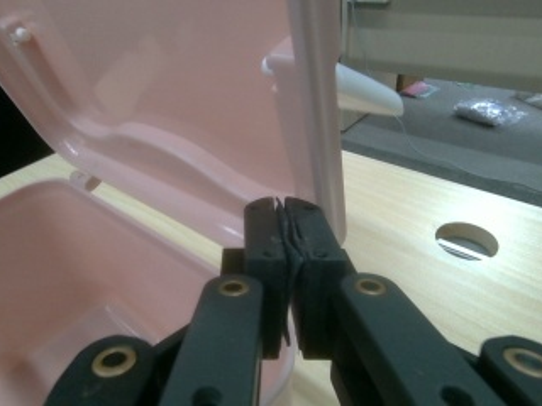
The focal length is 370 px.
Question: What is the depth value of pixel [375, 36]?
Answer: 1.51m.

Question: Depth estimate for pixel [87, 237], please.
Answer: 0.26m.

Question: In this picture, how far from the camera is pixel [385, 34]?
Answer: 1.49m.

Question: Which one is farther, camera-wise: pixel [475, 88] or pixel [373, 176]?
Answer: Pixel [475, 88].

